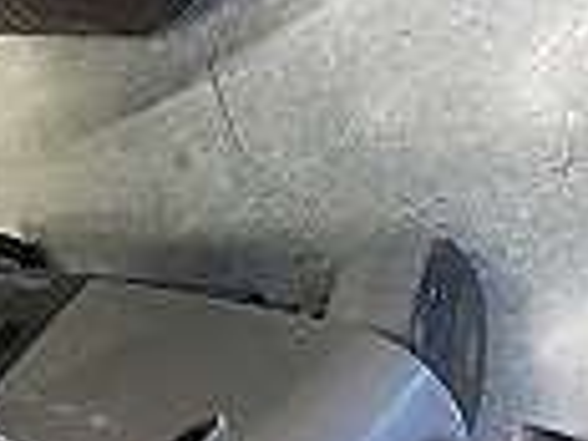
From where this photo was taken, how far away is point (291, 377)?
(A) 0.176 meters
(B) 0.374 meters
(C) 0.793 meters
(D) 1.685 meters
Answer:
(A)
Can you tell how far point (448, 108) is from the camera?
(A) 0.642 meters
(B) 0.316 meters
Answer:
(B)
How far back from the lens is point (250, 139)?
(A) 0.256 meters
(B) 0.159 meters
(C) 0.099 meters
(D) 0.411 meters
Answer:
(D)
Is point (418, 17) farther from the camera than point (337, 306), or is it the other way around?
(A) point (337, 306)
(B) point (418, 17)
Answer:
(B)
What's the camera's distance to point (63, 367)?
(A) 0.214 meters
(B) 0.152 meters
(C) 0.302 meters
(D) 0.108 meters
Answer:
(A)
